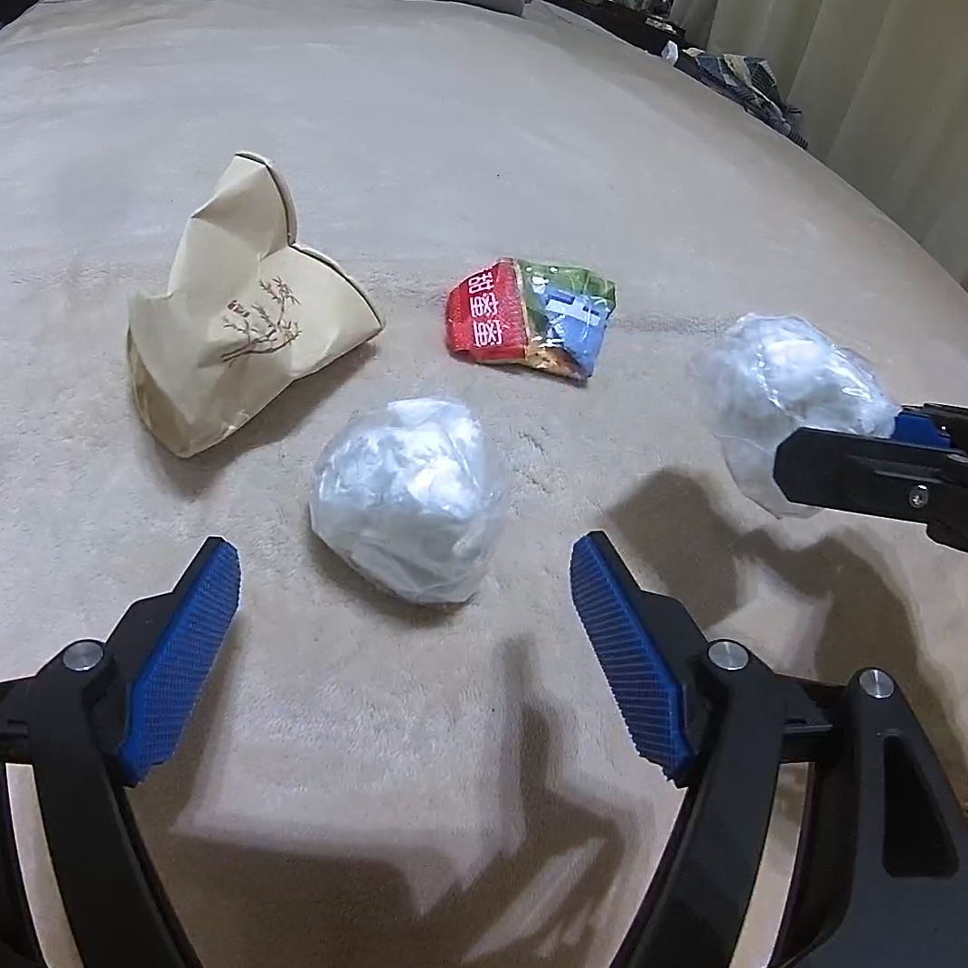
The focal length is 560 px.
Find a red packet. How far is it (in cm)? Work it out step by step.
Position in the image: (484, 308)
Edge pixels: (446, 320), (522, 308)
Span in pixels = sqrt((522 - 446)^2 + (320 - 308)^2) = 77 px
True span ≈ 3.0 cm
Distance = focal length * true span / span in pixels = 560 * 3.0 / 77 = 21.8 cm
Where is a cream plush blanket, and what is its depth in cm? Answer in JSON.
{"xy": [352, 770], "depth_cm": 11.6}
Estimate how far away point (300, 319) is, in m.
0.17
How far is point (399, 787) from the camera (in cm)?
11.5
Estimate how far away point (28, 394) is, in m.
0.16
